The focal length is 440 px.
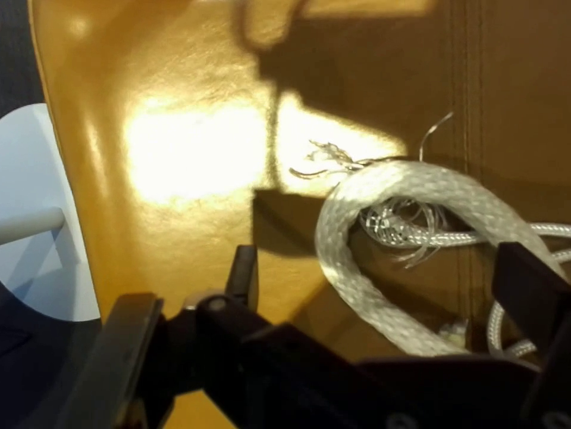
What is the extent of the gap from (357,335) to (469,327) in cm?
5.8

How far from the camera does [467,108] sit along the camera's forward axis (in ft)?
0.672

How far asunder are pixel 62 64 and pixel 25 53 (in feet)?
3.618

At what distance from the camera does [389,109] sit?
21.5cm

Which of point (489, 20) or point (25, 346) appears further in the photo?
point (25, 346)

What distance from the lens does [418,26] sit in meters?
0.205

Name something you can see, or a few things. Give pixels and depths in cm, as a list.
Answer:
- shiny tan leather chair [169,249]: 25.7 cm

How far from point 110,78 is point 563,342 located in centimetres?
23.8

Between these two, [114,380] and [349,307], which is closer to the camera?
[114,380]

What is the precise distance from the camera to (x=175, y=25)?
9.12 inches

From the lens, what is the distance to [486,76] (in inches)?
7.86

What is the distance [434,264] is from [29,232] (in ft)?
3.731

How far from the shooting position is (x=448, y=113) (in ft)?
0.680

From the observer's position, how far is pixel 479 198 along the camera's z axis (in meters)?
0.196

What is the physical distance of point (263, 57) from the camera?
0.226m

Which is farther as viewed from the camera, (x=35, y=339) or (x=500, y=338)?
(x=35, y=339)

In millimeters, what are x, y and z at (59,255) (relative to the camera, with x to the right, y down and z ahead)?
(-631, 114, 1241)

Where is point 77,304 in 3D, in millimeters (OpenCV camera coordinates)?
(-592, 257, 1263)
